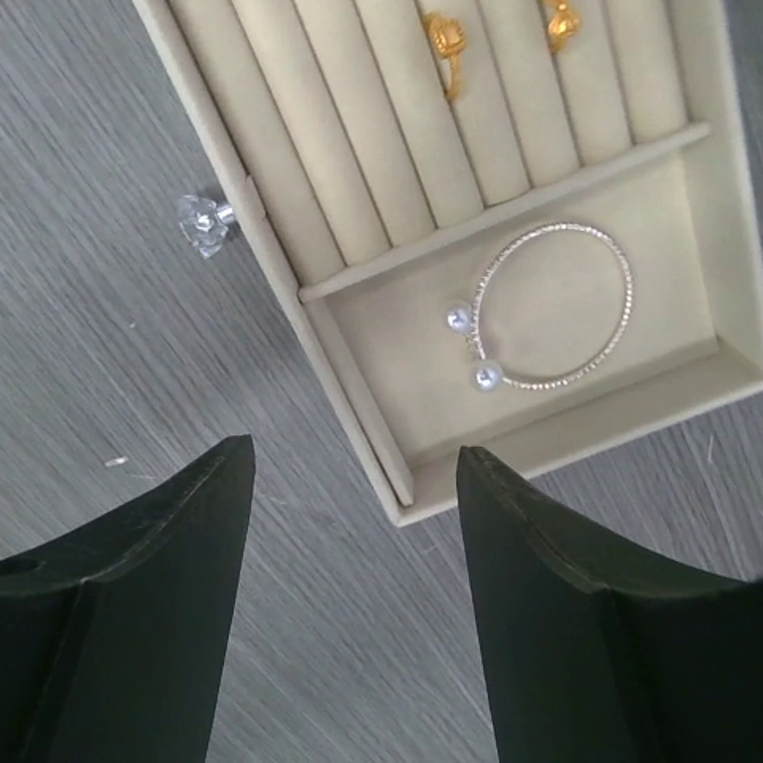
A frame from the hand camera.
Does the beige box at <673, 199> sit left of your fingertips?
1. No
2. Yes
Answer: 1.
is the beige box at <673, 199> left or right of the little crystal knob at <207, 221> in this picture?
1. left
2. right
Answer: 2.
Suppose the gripper extends 20 centimetres forward. Do the fingertips end up beyond the point level with the beige box at <673, 199>?
1. No
2. Yes
Answer: 2.
